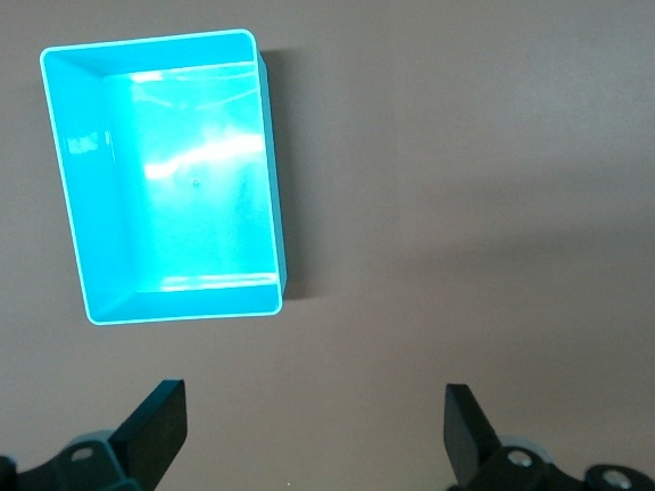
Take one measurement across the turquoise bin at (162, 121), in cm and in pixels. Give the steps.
Actual span ≈ 32.4 cm
Opposite edges: (151, 39), (178, 318)
Apparent span = √((178 − 151)² + (318 − 39)²) = 280 px
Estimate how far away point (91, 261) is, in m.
0.55
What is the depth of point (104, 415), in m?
0.66
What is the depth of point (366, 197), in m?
0.59
